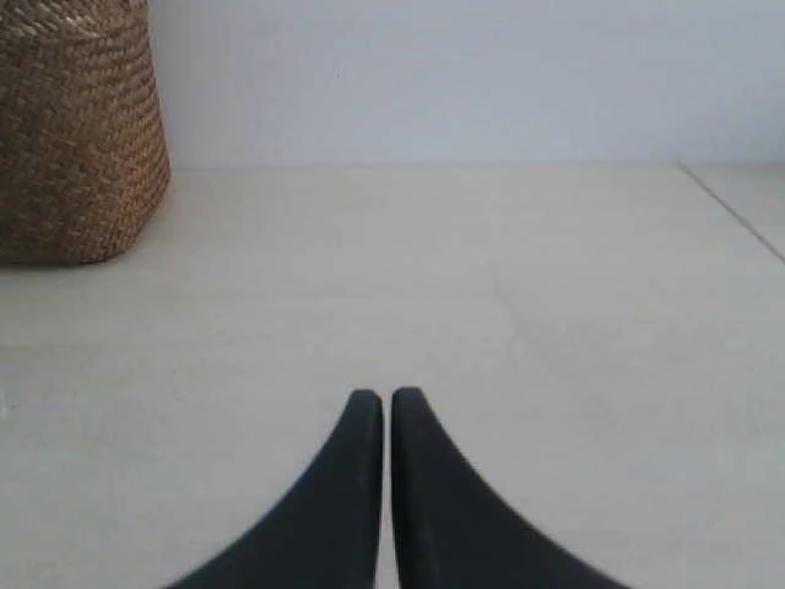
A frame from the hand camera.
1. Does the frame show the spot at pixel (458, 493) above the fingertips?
no
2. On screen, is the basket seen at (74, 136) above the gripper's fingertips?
yes
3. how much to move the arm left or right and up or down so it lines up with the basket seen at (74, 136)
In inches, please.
left: 8.9; up: 0.3
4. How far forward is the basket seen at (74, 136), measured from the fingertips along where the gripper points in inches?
13.9
